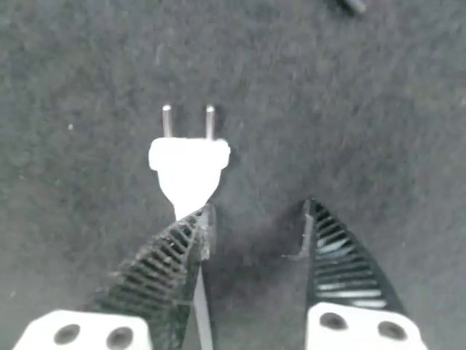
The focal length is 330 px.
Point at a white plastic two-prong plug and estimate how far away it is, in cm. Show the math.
Pixel: (188, 164)
Edge pixels: (153, 169), (226, 141)
Span in pixels = sqrt((226 - 153)**2 + (169 - 141)**2) = 78 px
Real span ~ 2.6 cm
Distance = focal length * real span / span in pixels = 330 * 2.6 / 78 = 11.0 cm
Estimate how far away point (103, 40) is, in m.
0.09
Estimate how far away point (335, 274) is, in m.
0.09
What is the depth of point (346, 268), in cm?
9.0
